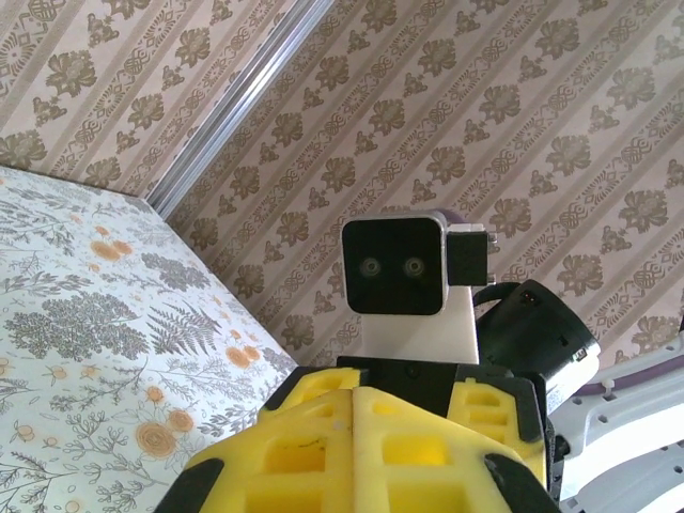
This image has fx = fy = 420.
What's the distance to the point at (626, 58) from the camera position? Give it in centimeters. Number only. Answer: 65.9
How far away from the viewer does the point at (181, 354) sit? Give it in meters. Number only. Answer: 0.517
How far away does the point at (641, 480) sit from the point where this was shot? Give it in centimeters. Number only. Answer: 34.3
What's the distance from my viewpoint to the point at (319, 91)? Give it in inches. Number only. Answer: 31.3
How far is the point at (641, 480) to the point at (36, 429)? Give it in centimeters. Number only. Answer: 48.9
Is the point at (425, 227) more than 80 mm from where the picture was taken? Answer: yes
